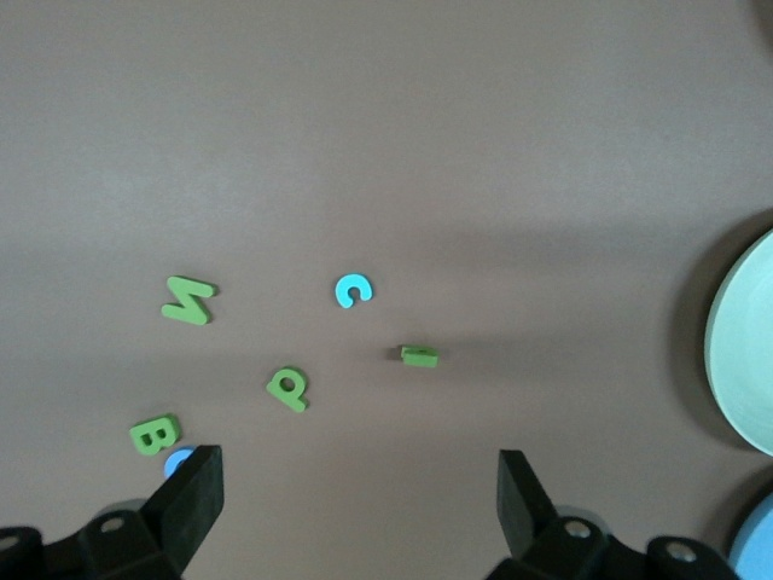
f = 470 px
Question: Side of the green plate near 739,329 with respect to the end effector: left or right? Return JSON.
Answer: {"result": "right"}

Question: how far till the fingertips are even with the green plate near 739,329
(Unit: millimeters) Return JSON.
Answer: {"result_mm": 192}

